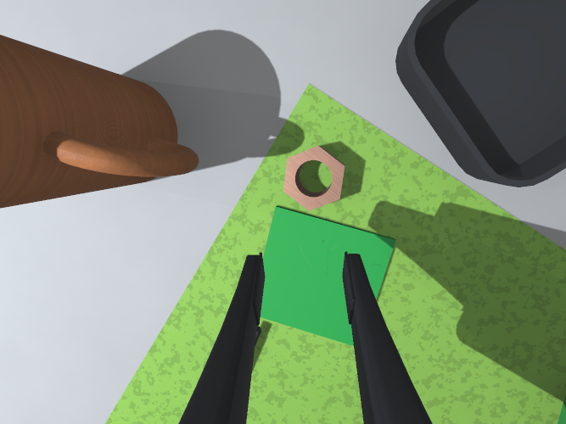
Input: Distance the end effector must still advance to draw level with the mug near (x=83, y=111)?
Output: I'd say 3.9 cm.
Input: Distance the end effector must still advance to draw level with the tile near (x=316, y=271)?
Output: I'd say 4.4 cm.
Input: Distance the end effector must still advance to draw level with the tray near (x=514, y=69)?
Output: I'd say 8.7 cm.
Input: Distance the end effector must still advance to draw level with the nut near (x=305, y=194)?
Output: I'd say 5.8 cm.
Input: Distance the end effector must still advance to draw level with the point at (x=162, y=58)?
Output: I'd say 11.8 cm.
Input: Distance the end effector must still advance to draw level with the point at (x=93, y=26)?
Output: I'd say 13.2 cm.
